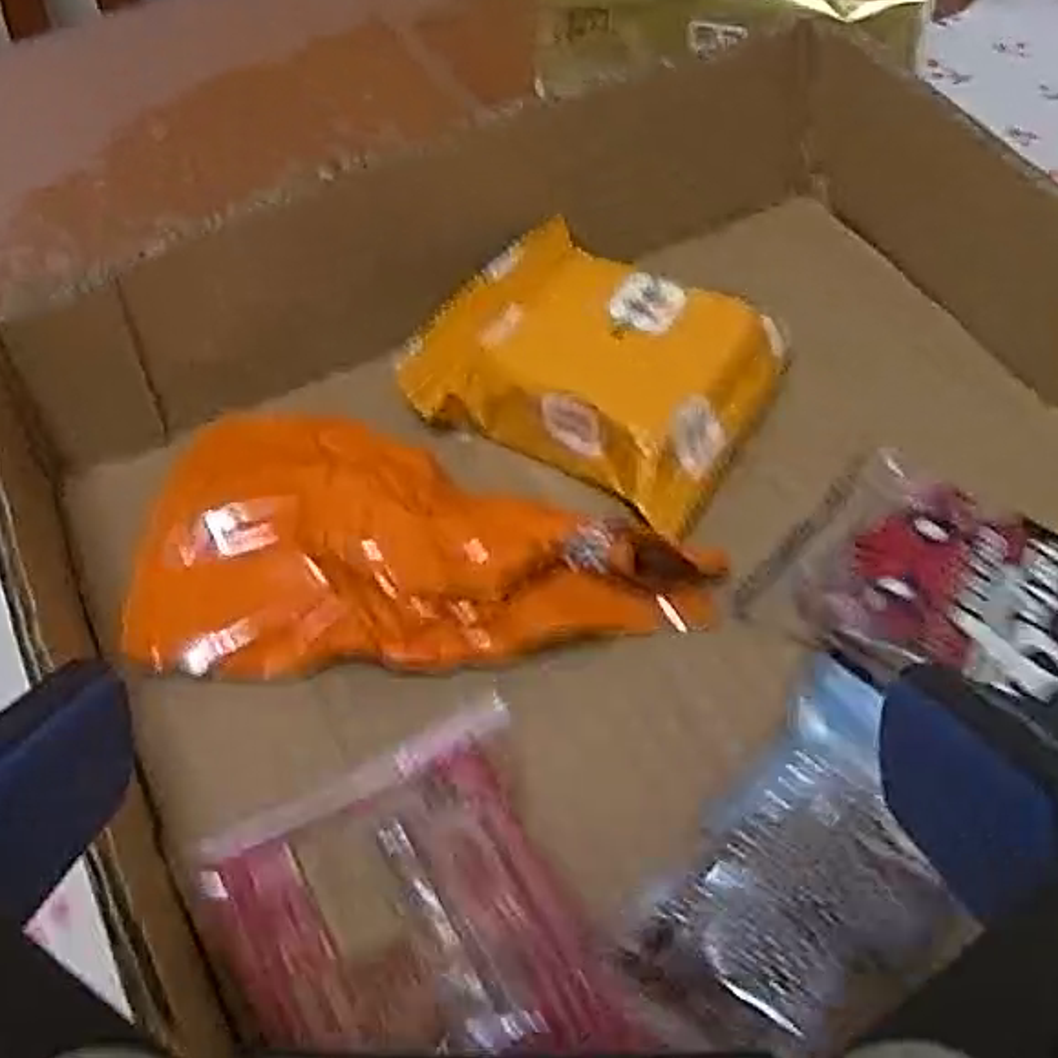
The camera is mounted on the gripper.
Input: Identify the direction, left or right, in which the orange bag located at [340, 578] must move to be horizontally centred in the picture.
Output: right
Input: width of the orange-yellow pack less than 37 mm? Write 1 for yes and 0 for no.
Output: 0
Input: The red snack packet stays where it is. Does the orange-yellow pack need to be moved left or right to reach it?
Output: left
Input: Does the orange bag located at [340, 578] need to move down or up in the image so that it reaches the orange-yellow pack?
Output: up
